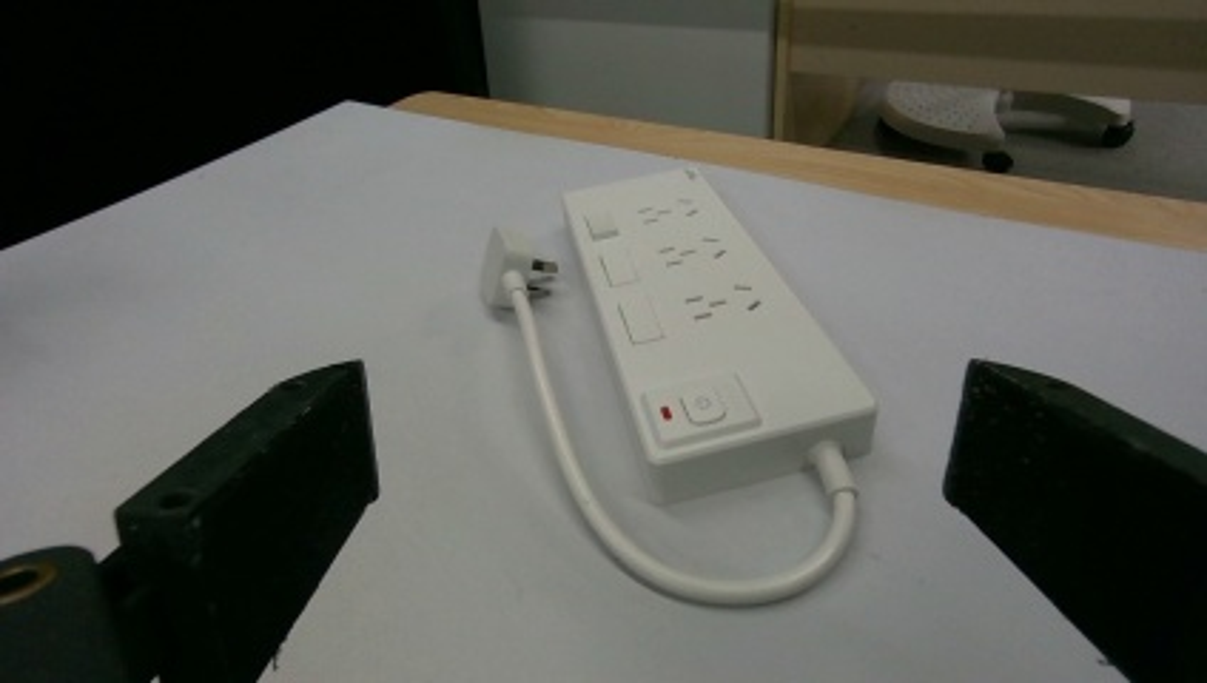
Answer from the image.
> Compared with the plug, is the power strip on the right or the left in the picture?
right
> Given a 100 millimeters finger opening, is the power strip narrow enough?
yep
